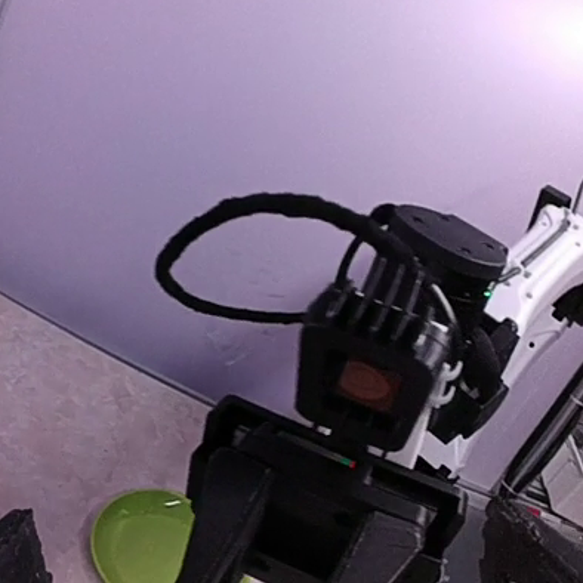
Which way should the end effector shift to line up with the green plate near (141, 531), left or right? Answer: left
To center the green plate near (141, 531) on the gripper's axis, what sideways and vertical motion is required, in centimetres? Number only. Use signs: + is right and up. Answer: [-10.8, -31.9]
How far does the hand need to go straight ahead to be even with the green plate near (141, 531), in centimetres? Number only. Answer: 23.5
